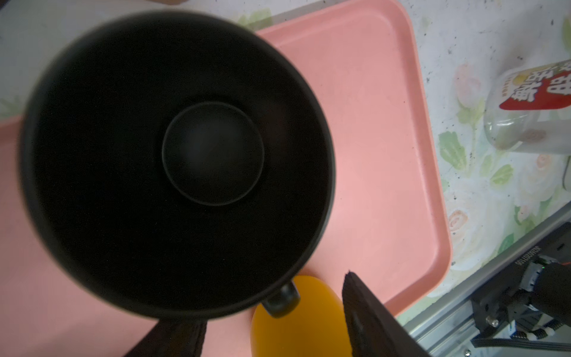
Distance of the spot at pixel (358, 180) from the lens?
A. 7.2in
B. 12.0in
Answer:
A
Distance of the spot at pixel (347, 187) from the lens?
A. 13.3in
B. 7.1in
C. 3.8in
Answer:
B
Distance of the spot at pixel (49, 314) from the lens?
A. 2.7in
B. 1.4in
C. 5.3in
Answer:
C
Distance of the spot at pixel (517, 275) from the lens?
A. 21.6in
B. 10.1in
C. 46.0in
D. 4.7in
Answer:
B
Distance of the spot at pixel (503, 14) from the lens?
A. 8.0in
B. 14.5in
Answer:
A
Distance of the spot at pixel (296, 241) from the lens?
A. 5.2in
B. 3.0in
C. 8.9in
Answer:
B
